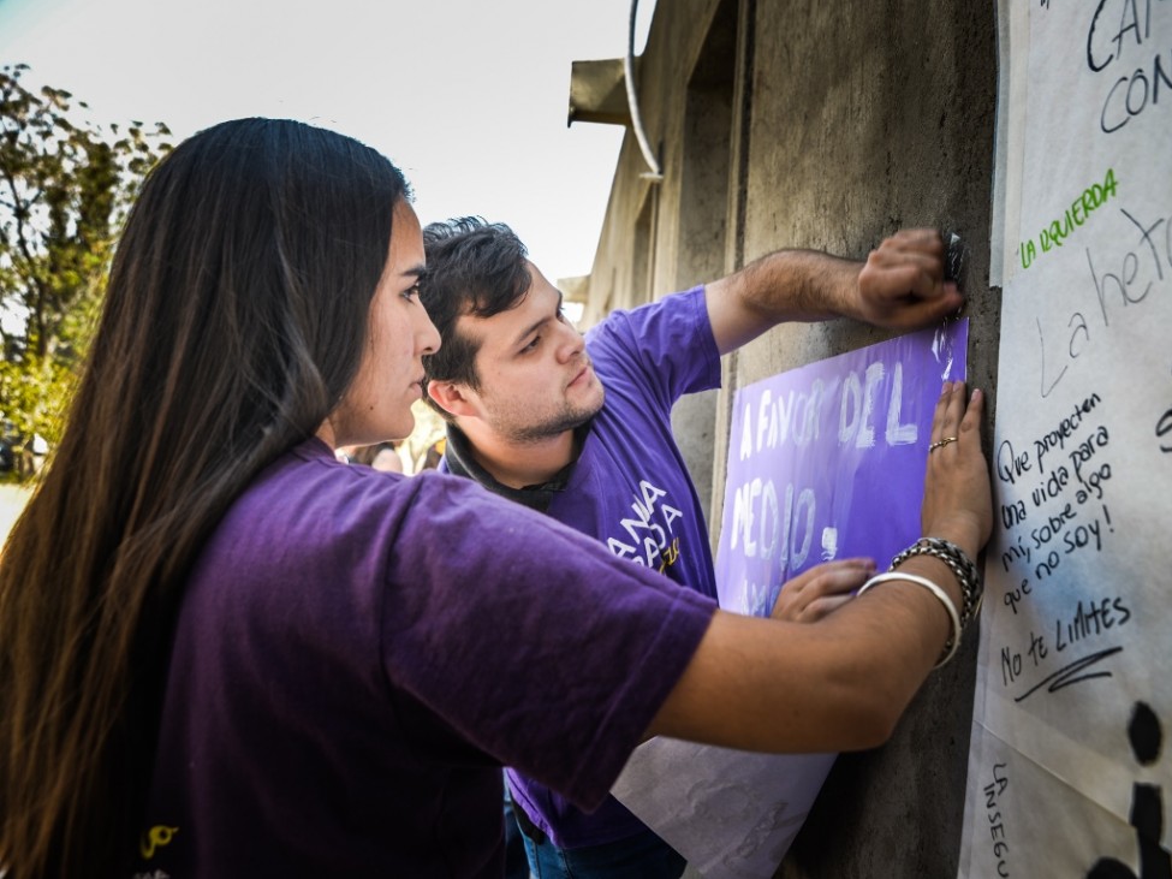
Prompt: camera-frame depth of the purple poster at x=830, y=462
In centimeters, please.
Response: 90.1 centimeters

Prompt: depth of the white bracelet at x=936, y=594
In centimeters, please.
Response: 56.9 centimeters

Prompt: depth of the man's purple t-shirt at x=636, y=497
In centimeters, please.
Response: 99.9 centimeters

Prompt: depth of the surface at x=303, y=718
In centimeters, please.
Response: 51.1 centimeters

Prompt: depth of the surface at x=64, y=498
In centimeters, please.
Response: 58.5 centimeters

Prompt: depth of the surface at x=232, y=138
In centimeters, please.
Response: 64.0 centimeters

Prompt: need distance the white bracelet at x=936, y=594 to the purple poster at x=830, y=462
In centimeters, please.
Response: 34.0 centimeters

